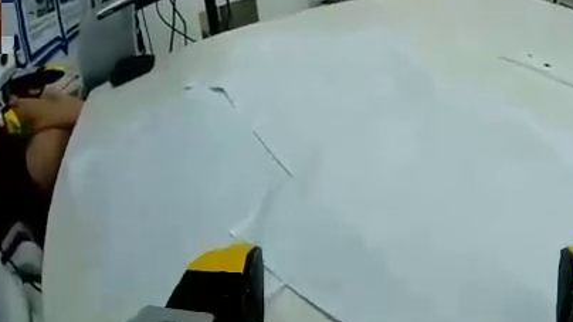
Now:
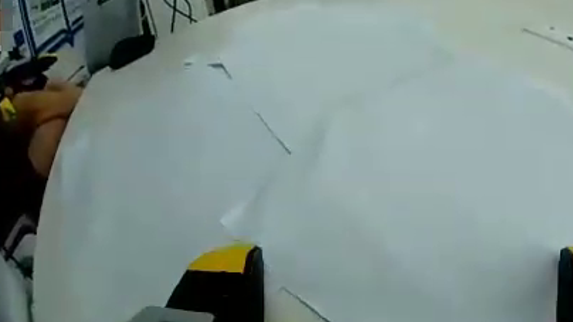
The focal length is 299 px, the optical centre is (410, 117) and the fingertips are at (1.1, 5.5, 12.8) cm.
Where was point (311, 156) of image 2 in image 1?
[309, 178]
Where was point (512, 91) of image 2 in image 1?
[489, 119]
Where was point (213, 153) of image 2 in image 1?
[218, 174]
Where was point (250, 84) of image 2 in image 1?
[249, 108]
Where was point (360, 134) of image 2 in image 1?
[352, 157]
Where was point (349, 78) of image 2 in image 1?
[342, 106]
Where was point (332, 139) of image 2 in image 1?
[327, 163]
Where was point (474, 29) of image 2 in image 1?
[458, 59]
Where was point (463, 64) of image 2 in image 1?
[448, 92]
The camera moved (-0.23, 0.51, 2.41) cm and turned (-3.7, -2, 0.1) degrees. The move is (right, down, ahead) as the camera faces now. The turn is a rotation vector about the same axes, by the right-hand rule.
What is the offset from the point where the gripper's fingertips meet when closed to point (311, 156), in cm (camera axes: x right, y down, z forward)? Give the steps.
Match in image 1: (309, 178)
Lens distortion: too large to triangulate
Depth ≈ 16.7 cm
Right of the camera ≈ -5.8 cm
Down from the camera ≈ 2.3 cm
From the fingertips = (right, down, depth) - fingertips = (-5.8, 2.3, 16.7) - (1.1, 5.5, 12.8) = (-6.9, -3.2, 3.9) cm
Between the fingers? no
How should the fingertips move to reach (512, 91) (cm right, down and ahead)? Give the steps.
Match in image 1: (489, 119)
Lens distortion: too large to triangulate
Depth ≈ 22.3 cm
Right of the camera ≈ 8.0 cm
Down from the camera ≈ -2.0 cm
From the fingertips = (right, down, depth) - fingertips = (8.0, -2.0, 22.3) - (1.1, 5.5, 12.8) = (6.9, -7.5, 9.5) cm
Between the fingers? no
